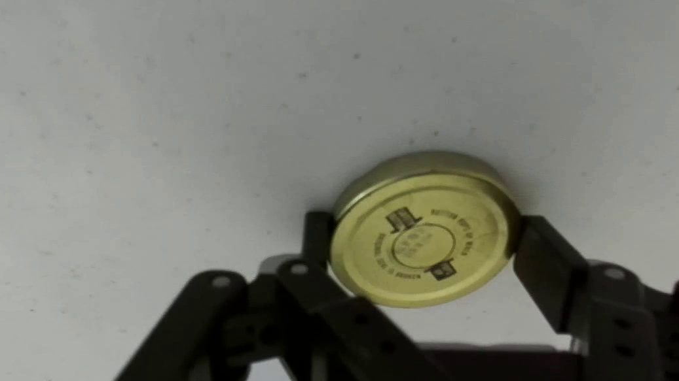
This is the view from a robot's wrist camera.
Has the point at [452, 283] got more than 100mm of space between it and the camera?
1: No
2: Yes

2: Yes

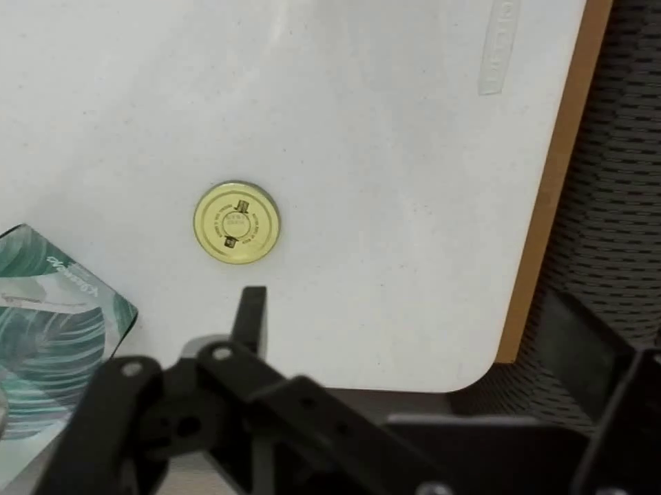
Has the point at [425, 338] got more than 200mm of space between it and the camera?
1: No
2: Yes

2: Yes

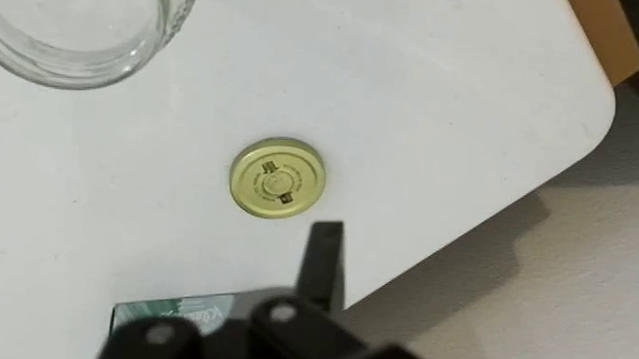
Has the point at [464, 300] got more than 2000mm of space between it and the camera?
1: Yes
2: No

2: No

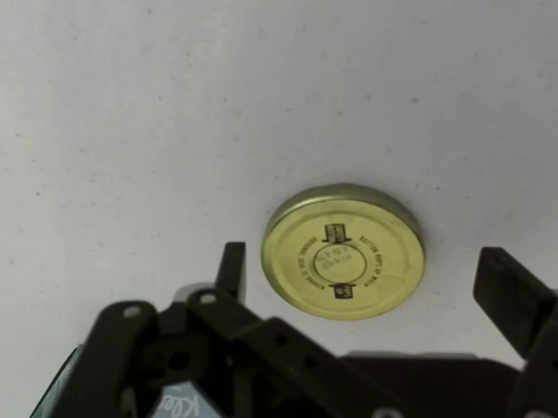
Has the point at [456, 96] got more than 300mm of space between it and the camera?
1: No
2: Yes

1: No

